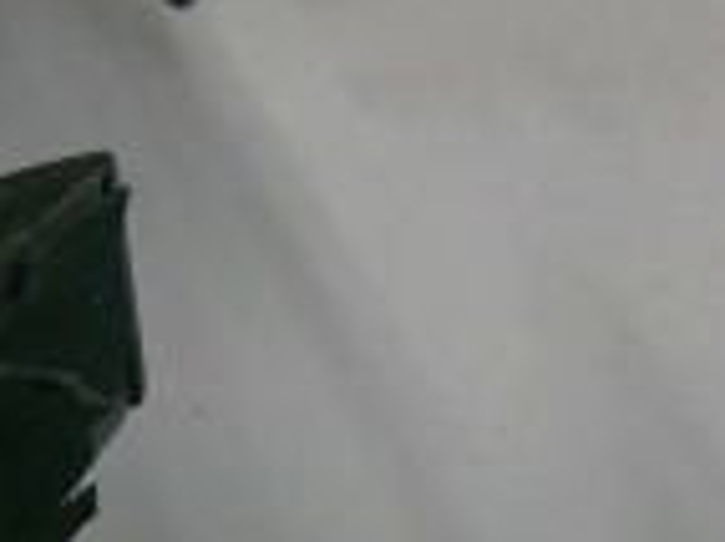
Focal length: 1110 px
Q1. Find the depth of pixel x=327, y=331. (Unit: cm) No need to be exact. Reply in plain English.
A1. That's 22 centimeters.

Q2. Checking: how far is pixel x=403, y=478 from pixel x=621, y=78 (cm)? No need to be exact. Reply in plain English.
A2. Straight line: 9 centimeters.

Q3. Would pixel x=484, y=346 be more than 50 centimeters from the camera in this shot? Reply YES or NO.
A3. NO

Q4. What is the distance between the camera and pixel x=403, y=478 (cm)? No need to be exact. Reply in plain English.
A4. It's roughly 20 centimeters from the lens.

